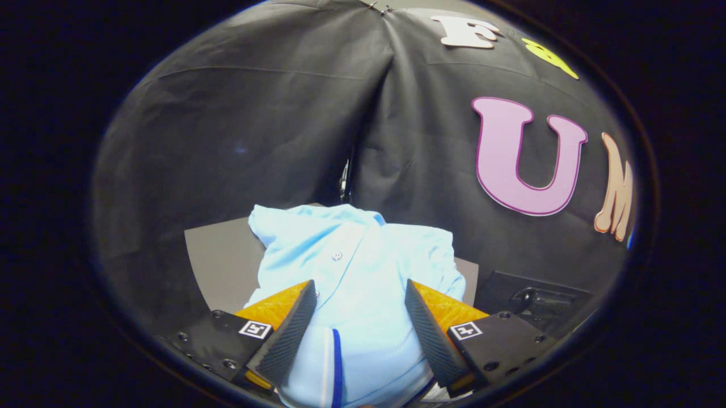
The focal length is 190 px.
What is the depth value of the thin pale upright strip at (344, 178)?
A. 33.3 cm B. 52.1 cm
B
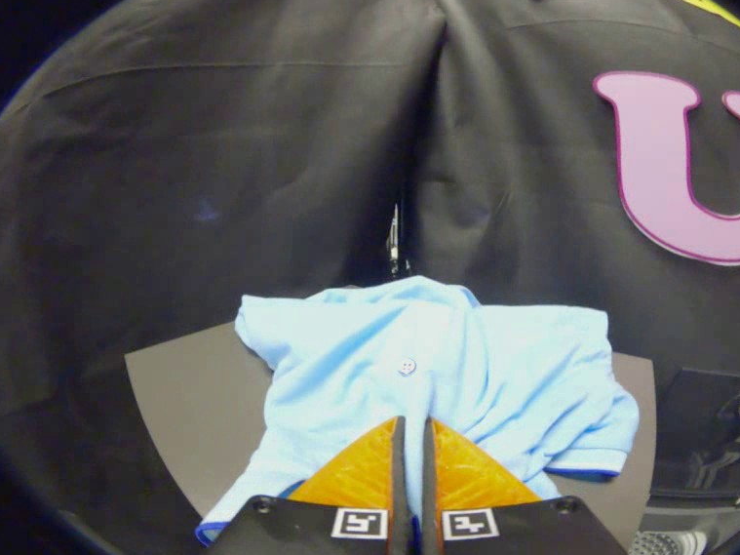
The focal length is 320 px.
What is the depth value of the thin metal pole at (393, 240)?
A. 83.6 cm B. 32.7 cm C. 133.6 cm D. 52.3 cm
D
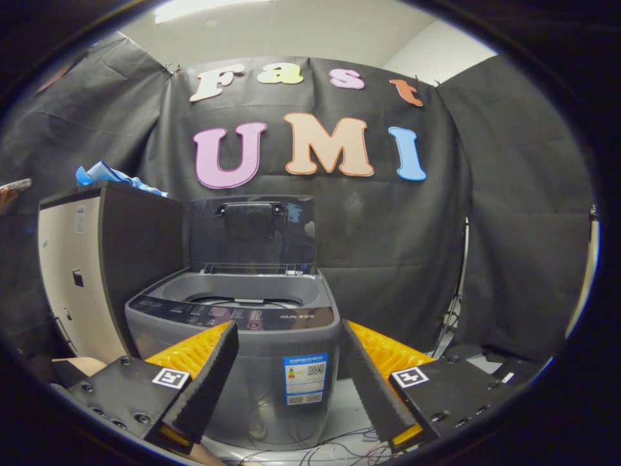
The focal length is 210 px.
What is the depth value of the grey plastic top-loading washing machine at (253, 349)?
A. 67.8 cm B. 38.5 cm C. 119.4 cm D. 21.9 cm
D
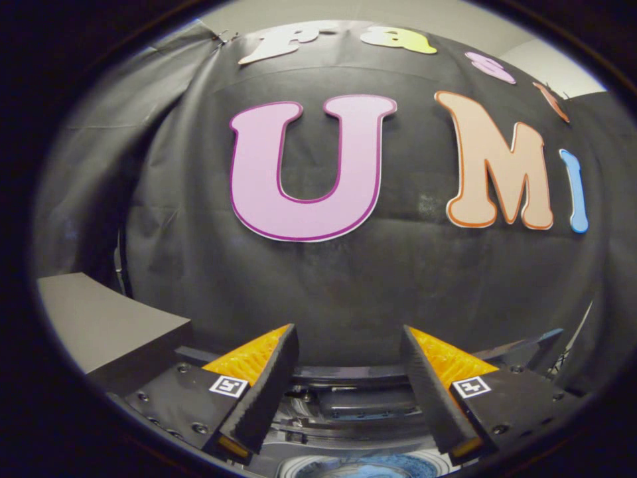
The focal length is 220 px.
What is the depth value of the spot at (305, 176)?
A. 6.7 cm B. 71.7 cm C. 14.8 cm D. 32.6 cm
D
